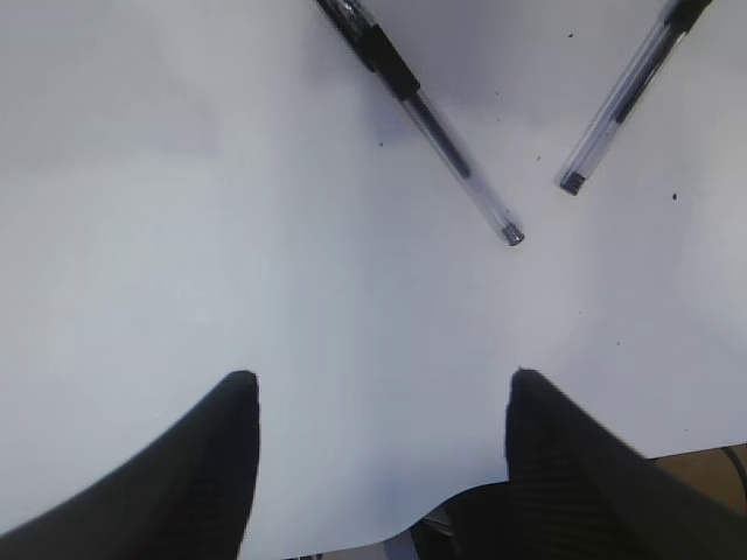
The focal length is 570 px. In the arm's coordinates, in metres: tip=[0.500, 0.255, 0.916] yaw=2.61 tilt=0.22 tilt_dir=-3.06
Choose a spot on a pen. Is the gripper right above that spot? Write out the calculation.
Pen: at (356, 23)
Going straight down, the gripper lands at: (324, 257)
Offset right in the picture ≈ 0.014 m
Offset up in the picture ≈ 0.096 m
Picture right, in the arm's axes = (cos(yaw), sin(yaw)) = (cos(2.61), sin(2.61)) = (-0.862, 0.507)
Picture up, in the arm's axes = (-sin(yaw), cos(yaw)) = (-0.507, -0.862)
Move = offset right × picture right + offset up × picture up = 0.014 × (-0.862, 0.507) + 0.096 × (-0.507, -0.862) = (-0.061, -0.076) m
Target = tip + move = (0.500, 0.255) + (-0.061, -0.076) = (0.439, 0.179) m
Length of the move = √((-0.061)² + (-0.076)²) = 0.097 m
Lined up (within 0.02 m)? 0.097 ≥ 0.02, so no
